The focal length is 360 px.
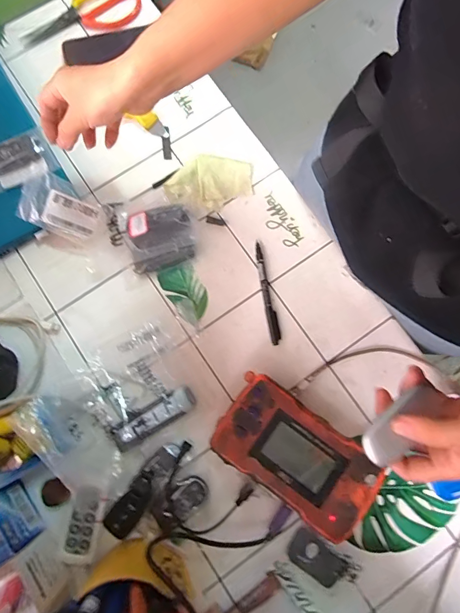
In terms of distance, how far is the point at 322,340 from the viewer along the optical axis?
435 mm

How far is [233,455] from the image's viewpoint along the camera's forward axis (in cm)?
38.0

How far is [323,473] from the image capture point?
379 mm

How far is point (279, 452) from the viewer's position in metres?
0.382

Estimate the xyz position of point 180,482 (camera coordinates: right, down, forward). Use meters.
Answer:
(-0.055, 0.193, 0.399)

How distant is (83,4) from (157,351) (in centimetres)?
49.7

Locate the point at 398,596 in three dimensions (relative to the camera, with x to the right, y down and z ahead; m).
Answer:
(0.179, 0.308, 0.386)

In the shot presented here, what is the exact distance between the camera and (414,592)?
15.12 inches

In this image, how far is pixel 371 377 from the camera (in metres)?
0.424

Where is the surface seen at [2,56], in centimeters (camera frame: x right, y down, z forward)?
(-31.8, -34.8, 50.6)

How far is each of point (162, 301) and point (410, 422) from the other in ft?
0.973

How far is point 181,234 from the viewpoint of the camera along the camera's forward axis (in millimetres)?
447

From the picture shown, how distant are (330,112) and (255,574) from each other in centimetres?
61.7

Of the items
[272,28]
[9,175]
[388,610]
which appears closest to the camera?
[272,28]

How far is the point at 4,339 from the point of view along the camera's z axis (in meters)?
0.428

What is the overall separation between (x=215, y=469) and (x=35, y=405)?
20.4cm

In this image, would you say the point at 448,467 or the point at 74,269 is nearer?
the point at 448,467

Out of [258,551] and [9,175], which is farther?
[9,175]

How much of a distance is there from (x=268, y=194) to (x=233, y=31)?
20.7cm

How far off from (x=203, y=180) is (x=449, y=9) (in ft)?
1.085

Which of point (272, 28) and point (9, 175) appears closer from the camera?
point (272, 28)

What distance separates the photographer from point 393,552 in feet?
1.302

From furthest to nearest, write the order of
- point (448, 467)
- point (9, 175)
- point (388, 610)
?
point (9, 175), point (388, 610), point (448, 467)
